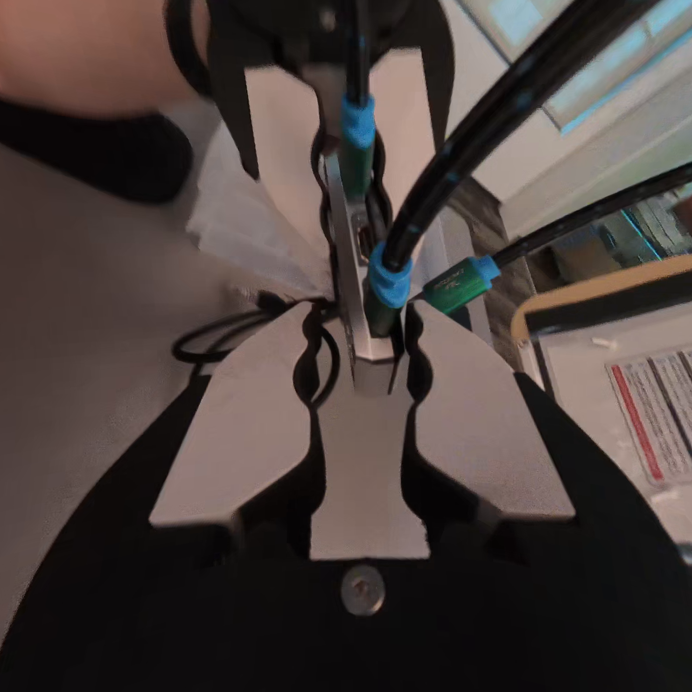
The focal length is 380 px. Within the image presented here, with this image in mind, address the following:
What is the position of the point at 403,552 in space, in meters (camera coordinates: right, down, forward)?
(0.063, 0.209, 0.395)

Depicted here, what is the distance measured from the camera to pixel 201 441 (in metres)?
0.080

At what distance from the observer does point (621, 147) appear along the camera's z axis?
263.3 centimetres

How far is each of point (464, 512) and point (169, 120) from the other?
476 millimetres

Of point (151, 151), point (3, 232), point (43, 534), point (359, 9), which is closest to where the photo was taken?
point (359, 9)

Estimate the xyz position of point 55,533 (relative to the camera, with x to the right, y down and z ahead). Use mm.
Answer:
(-174, 112, 248)

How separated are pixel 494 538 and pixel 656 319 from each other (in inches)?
17.81

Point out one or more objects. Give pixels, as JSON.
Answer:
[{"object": "thin black wire", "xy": [193, 358]}]

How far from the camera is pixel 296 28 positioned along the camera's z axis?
0.134 meters

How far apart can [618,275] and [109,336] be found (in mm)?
534

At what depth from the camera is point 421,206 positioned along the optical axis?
6.9cm

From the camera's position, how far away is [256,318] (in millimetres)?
395

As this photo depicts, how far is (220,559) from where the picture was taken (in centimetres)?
6.5

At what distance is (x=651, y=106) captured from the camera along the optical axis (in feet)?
8.309

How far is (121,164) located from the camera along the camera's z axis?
0.350 metres

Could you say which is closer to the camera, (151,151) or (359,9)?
(359,9)

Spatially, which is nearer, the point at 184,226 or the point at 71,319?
the point at 71,319

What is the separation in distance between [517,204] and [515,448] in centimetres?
380.5
